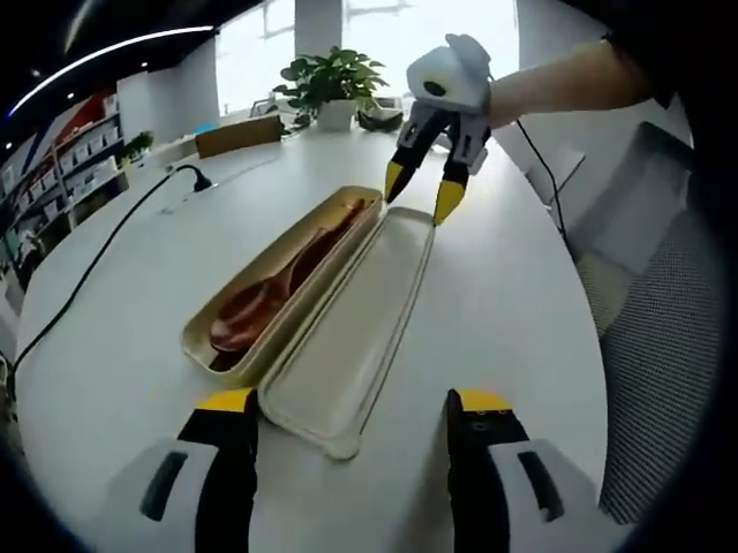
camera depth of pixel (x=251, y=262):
0.164 m
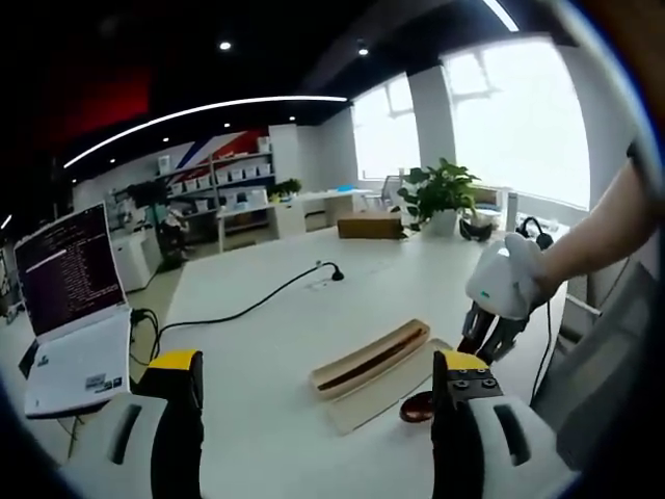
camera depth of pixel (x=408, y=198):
0.953 m
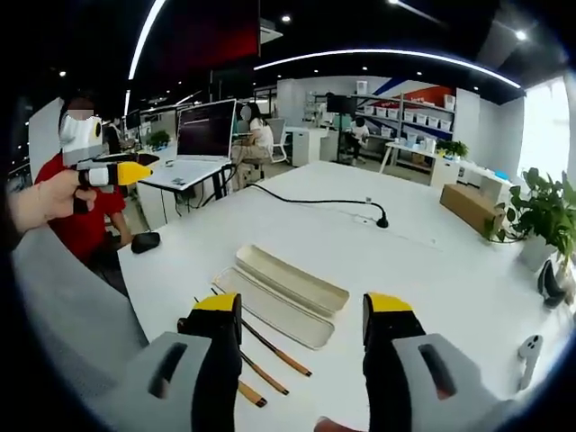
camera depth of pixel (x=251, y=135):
2.172 m
